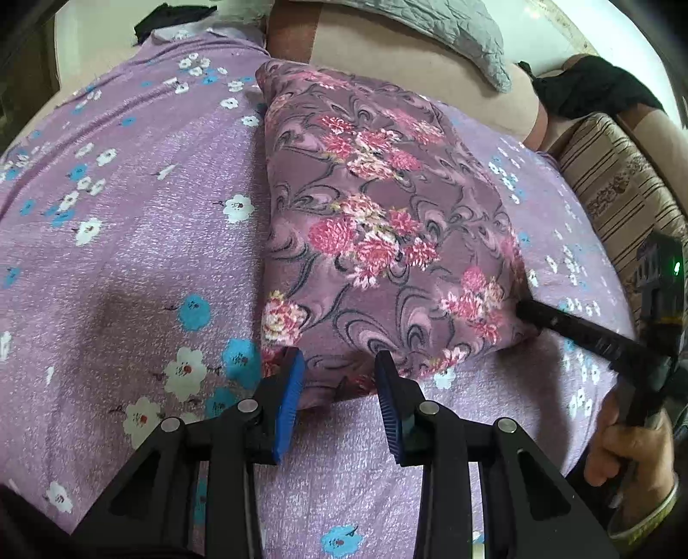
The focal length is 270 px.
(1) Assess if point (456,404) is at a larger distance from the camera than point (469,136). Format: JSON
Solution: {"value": false}
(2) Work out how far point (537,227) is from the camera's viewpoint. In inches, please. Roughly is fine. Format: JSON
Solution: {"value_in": 12}
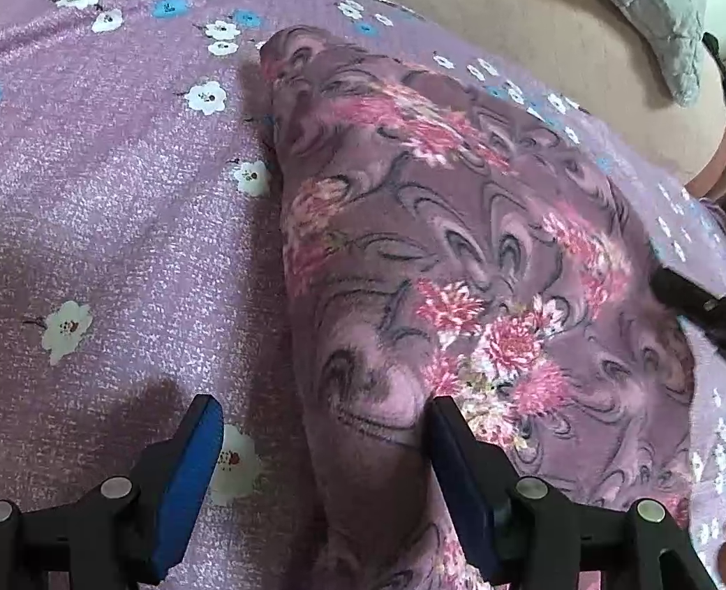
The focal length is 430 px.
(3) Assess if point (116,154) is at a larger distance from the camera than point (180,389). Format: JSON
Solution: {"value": true}
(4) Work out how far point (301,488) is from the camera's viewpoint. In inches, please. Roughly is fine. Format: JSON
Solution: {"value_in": 5}
